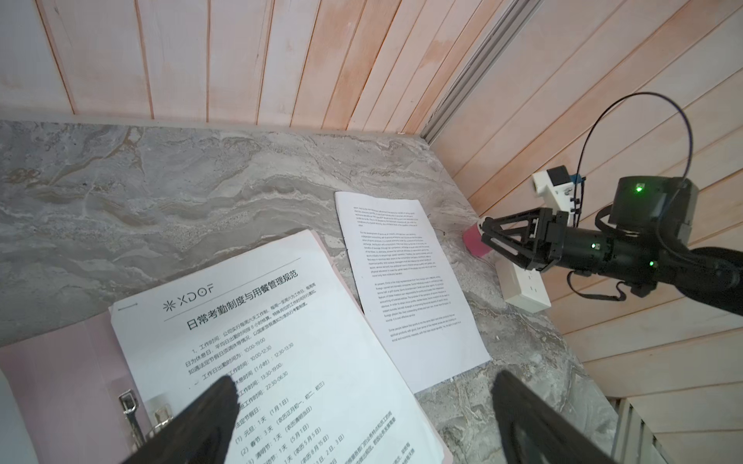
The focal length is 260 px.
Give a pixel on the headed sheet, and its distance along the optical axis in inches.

(257,341), 10.6 inches

